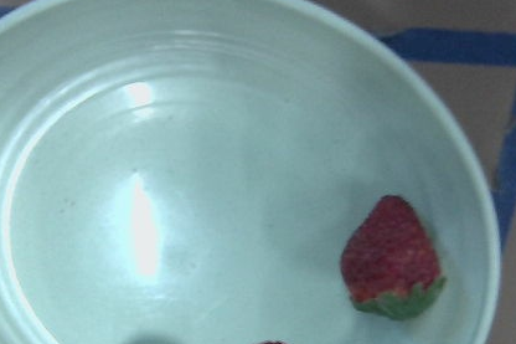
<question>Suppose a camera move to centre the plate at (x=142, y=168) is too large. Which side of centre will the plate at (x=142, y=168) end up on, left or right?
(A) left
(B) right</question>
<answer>(B) right</answer>
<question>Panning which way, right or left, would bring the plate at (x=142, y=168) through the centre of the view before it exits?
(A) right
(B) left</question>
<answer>(B) left</answer>
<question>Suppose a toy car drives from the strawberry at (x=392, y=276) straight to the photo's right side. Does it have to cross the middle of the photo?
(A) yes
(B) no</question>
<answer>(B) no</answer>
